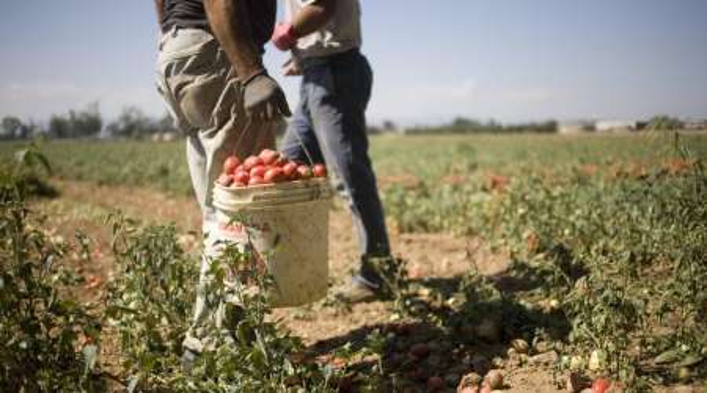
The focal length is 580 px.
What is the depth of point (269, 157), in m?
2.28
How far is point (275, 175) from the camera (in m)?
2.19
